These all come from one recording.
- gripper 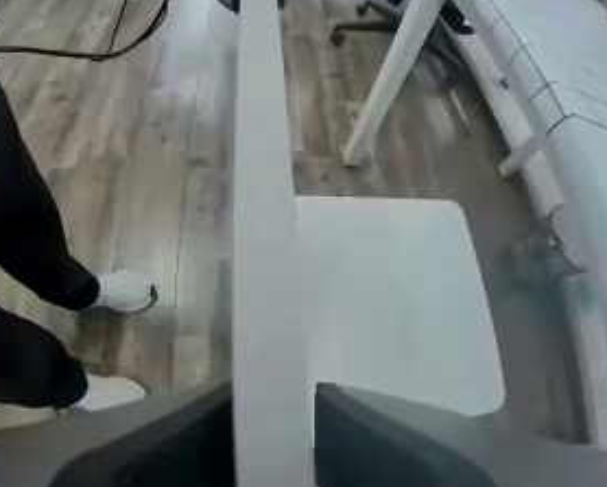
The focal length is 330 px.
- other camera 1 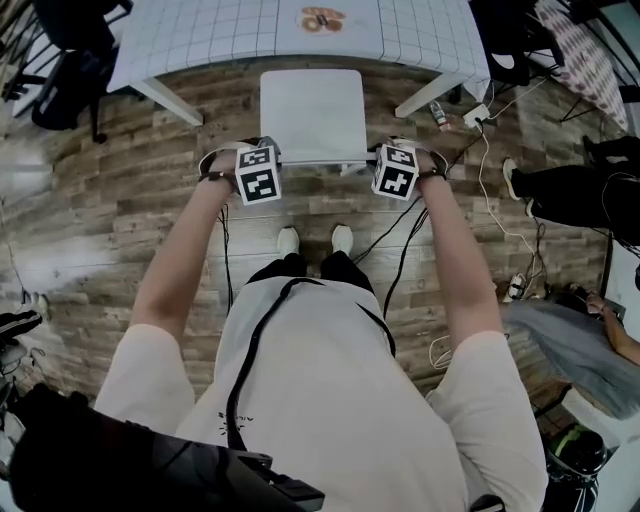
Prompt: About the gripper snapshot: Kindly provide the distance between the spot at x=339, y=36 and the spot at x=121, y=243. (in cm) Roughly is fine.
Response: I'd say 133 centimetres.

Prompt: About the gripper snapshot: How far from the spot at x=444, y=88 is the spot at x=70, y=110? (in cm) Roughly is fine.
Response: The distance is about 165 centimetres.

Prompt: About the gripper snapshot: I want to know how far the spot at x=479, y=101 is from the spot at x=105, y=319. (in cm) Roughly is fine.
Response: Approximately 181 centimetres.

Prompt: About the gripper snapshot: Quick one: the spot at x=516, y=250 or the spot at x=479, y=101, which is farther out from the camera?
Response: The spot at x=479, y=101.

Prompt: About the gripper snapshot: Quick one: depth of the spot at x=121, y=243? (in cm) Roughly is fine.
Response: I'd say 90 centimetres.

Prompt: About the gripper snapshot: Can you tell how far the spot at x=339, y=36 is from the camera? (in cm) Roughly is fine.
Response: 141 centimetres, roughly.

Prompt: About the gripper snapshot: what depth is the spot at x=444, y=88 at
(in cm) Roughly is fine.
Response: Around 145 centimetres.

